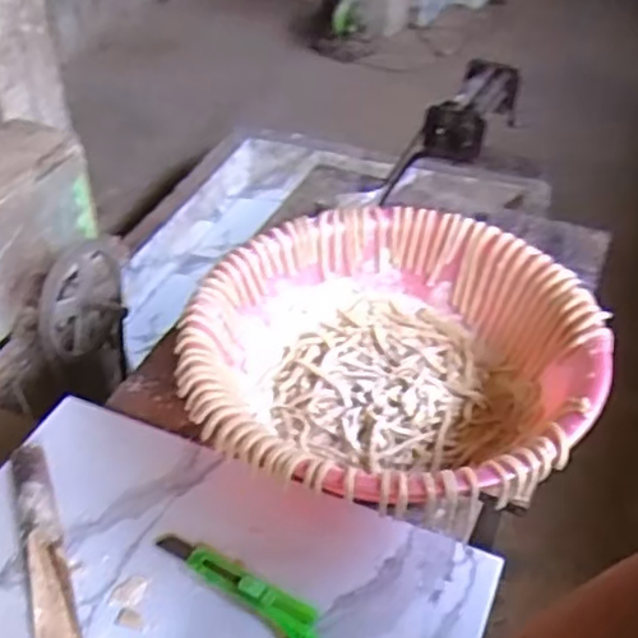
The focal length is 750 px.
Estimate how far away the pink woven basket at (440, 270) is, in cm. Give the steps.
Endpoints: (176, 356), (612, 356)
Real size: about 47.1 cm
Size in the image = 612 - 176 = 436 px
Distance from the camera = focal length * real size / size in the image = 750 * 47.1 / 436 = 81.0 cm
